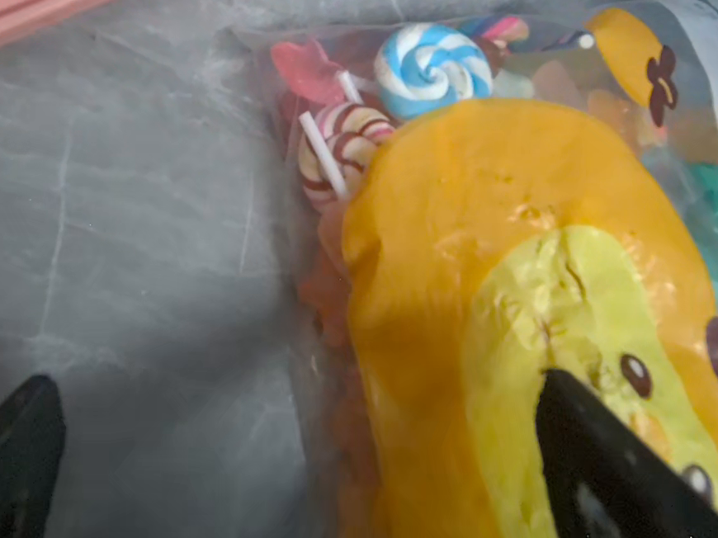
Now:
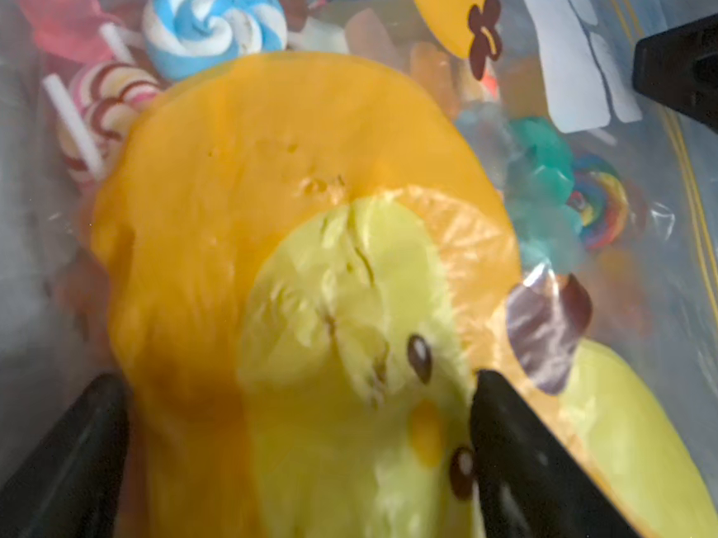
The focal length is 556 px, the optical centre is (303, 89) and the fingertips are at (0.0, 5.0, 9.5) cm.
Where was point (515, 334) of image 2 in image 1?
out of view
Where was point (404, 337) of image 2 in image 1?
[617, 353]
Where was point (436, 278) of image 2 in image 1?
[643, 303]
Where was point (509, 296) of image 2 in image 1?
[708, 328]
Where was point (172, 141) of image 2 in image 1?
[408, 168]
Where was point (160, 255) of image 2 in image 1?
[400, 262]
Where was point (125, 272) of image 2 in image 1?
[369, 275]
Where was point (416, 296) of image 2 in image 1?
[626, 317]
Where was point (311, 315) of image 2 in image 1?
[529, 322]
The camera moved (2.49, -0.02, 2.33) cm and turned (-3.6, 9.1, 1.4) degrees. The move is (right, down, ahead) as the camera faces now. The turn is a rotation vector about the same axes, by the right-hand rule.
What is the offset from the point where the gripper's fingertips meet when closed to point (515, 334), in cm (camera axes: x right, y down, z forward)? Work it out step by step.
In image 1: out of view, so can't triangulate
Depth by eye: about 10.0 cm
Right of the camera: about 3.8 cm
Down from the camera: about 4.1 cm
From the fingertips = (right, down, depth) - fingertips = (3.8, 4.1, 10.0) - (0.0, 5.0, 9.5) = (3.8, -0.9, 0.5) cm
If I closed now, would that point be between the fingertips? maybe
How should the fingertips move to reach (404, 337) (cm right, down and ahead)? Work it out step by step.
In image 1: (617, 353)
Lens distortion: small
Without the rotation = (617, 353) rotated by (3.6, -9.1, -1.4) degrees = (508, 289)
Disparity in x = 508 - 404 = 104 px
Pixels from centre = 508 - 303 = 205 px
Depth = (focal length * move right - pixels from centre * move ahead) / disparity = (556 * 2.49 - 205 * 2.33) / 104 = (1384.44 - 477.65) / 104 = 906.79 / 104 = 8.7 cm
Right of the camera: about 1.6 cm
Down from the camera: about 3.6 cm
From the fingertips = (right, down, depth) - fingertips = (1.6, 3.6, 8.7) - (0.0, 5.0, 9.5) = (1.6, -1.4, -0.8) cm
If I closed now, would that point be between the fingertips? maybe
